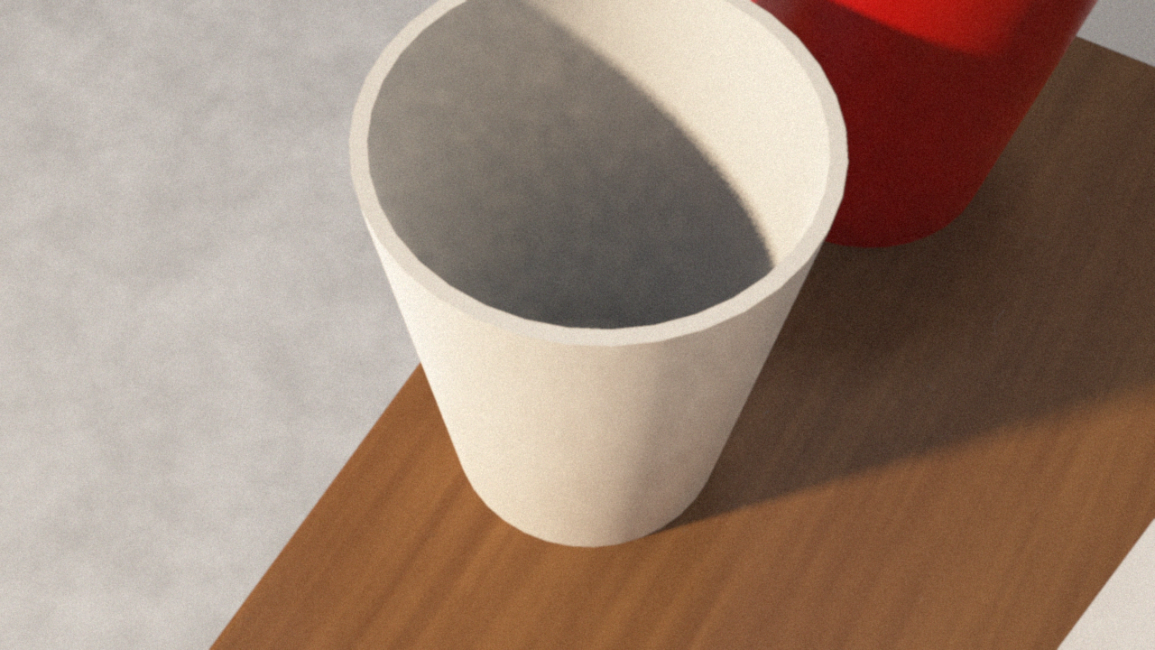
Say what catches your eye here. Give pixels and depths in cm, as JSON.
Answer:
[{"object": "cup", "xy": [596, 229], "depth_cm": 33.6}]

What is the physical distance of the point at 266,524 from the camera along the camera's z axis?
125.4 cm

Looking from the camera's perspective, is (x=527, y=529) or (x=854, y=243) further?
(x=854, y=243)

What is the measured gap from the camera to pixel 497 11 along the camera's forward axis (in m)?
0.285

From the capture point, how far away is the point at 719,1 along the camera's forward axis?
0.281 m

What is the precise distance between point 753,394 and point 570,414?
96 mm

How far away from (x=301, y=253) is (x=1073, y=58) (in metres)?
1.059

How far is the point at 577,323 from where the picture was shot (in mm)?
358

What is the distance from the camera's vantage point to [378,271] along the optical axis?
1.389 m

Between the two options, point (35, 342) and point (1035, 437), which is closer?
point (1035, 437)

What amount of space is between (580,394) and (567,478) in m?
0.041

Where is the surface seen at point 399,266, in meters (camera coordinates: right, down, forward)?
(-0.029, -0.009, 0.249)

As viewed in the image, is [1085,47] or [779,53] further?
[1085,47]

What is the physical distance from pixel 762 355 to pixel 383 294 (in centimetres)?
111.8

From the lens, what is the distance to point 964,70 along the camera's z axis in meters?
0.308

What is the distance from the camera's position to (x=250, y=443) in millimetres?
1293

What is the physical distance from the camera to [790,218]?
285mm

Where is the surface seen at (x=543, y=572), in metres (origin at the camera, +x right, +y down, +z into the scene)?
(-0.007, 0.052, 0.328)
